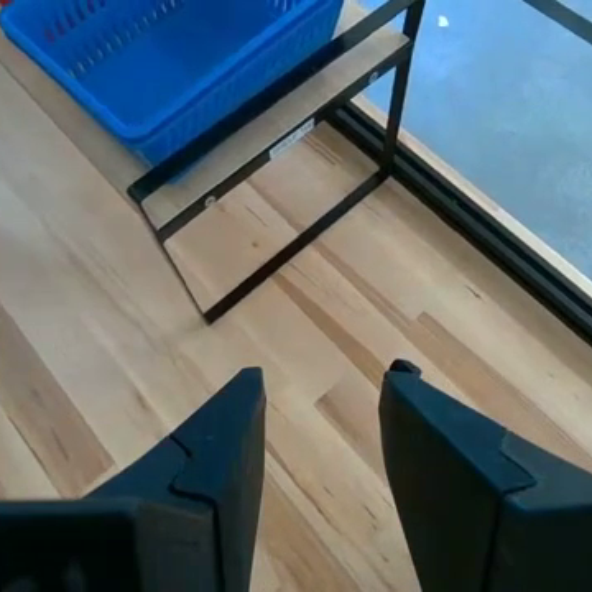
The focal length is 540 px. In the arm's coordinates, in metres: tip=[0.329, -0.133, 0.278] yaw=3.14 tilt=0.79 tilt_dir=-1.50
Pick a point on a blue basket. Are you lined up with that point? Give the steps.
Blue basket: pixel (160, 63)
Going straight down, the gripper lands at: (326, 494)
Offset right in the picture ≈ -0.091 m
Offset up in the picture ≈ 0.231 m
Picture right, in the arm's axes = (cos(yaw), sin(yaw)) = (cos(3.14), sin(3.14)) = (-1.000, 0.002)
Picture up, in the arm's axes = (-sin(yaw), cos(yaw)) = (-0.002, -1.000)
Move = offset right * picture right + offset up * picture up = -0.091 * (-1.000, 0.002) + 0.231 * (-0.002, -1.000) = (0.091, -0.231) m
Target = tip + move = (0.329, -0.133) + (0.091, -0.231) = (0.420, -0.364) m
Length of the move = sqrt(0.091^2 + (-0.231)^2) = 0.248 m
Lined up (within 0.02 m)? 0.248 >= 0.02, so no
